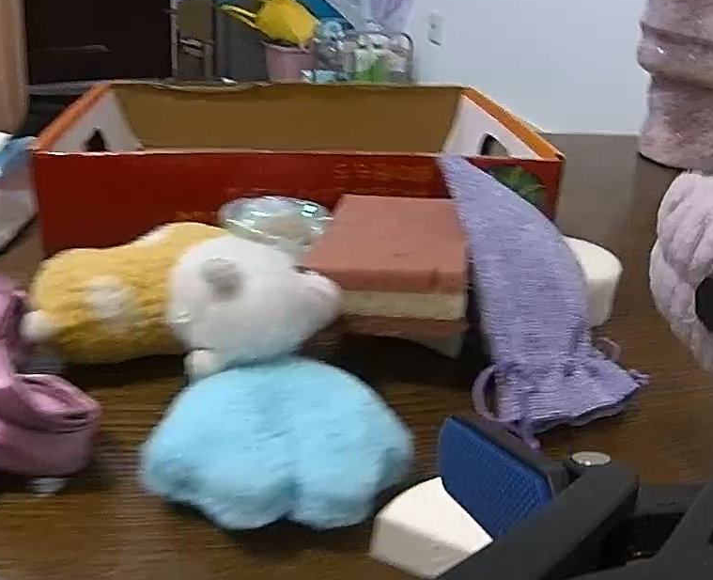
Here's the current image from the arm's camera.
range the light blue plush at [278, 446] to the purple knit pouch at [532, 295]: 0.135 m
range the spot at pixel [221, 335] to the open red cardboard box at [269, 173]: 0.164 m
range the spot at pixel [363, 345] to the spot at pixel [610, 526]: 0.264 m
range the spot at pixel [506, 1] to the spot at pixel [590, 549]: 1.608 m
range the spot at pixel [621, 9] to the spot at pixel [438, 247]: 1.001 m
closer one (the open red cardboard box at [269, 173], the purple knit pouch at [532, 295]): The purple knit pouch
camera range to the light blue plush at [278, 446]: 0.229 m
